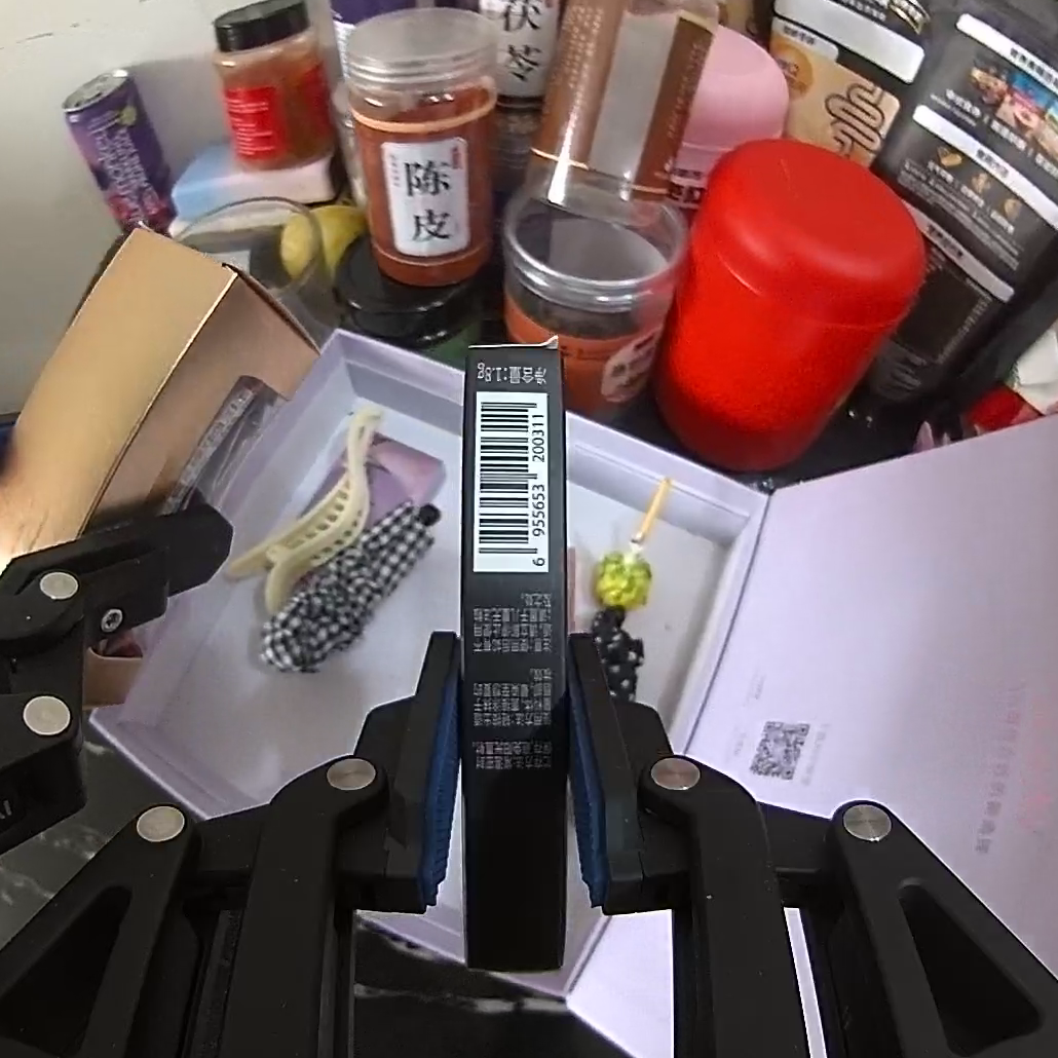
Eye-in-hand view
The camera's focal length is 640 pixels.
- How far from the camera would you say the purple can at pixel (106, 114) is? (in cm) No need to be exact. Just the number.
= 31
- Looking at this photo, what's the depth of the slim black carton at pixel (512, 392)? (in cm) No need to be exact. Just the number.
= 11
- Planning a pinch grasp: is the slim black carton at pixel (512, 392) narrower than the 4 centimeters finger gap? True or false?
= True
